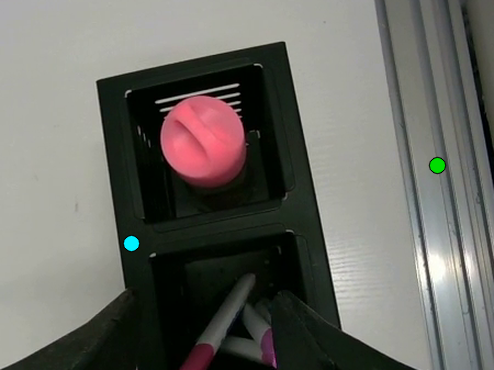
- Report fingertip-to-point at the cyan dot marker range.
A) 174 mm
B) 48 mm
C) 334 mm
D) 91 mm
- D
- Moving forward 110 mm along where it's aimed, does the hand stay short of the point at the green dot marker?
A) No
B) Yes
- B
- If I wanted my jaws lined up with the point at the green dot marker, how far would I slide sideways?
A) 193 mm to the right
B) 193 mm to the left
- A
